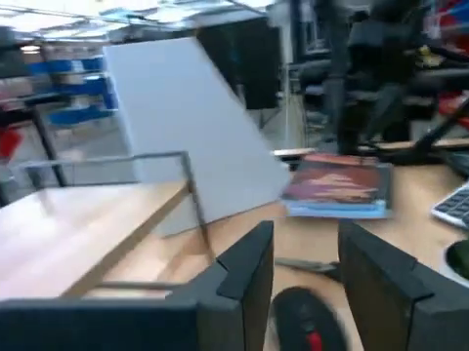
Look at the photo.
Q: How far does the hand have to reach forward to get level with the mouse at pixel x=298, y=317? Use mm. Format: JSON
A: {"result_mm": 132}
